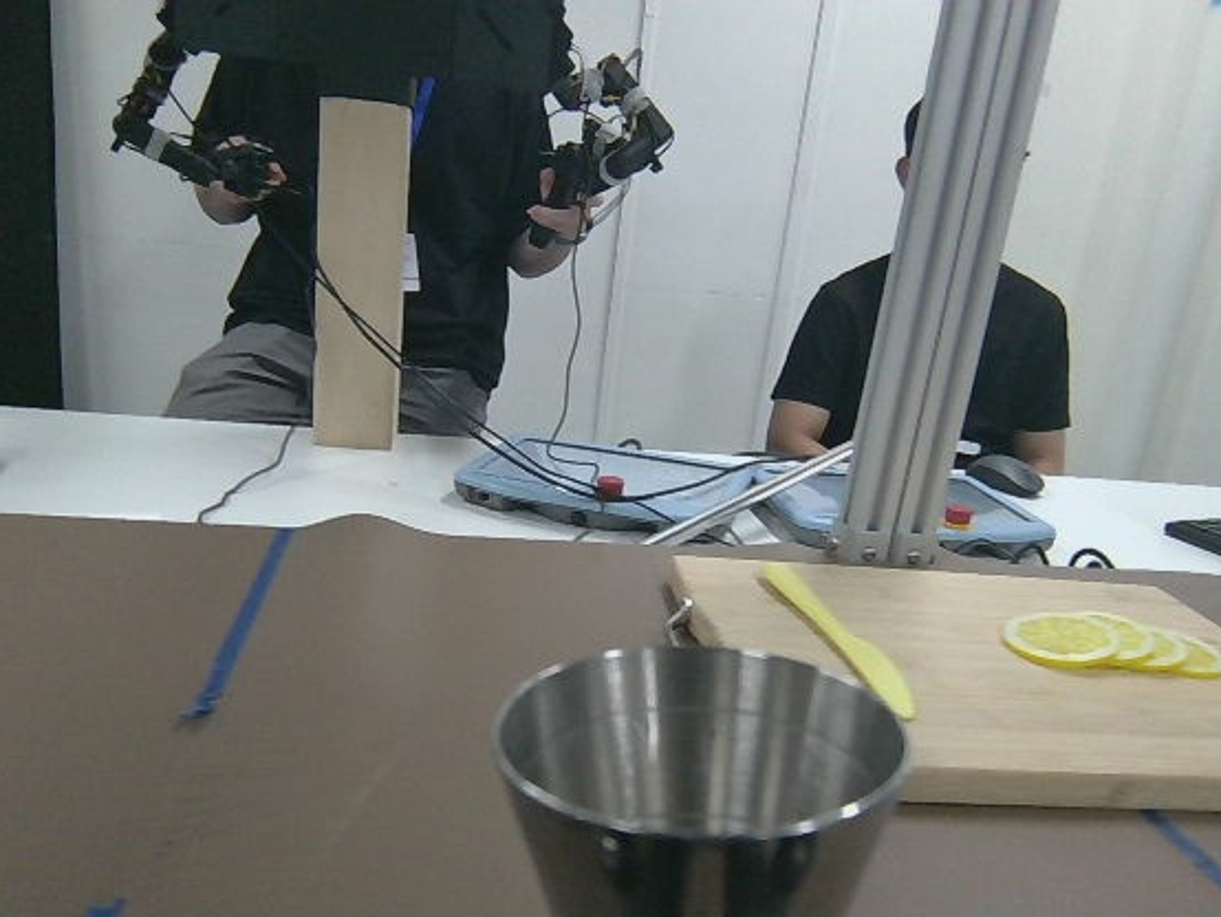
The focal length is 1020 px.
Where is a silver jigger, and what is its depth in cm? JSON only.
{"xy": [704, 792], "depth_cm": 14.3}
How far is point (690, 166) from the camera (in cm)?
245.4
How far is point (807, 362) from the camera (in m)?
1.75
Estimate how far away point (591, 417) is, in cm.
261.6
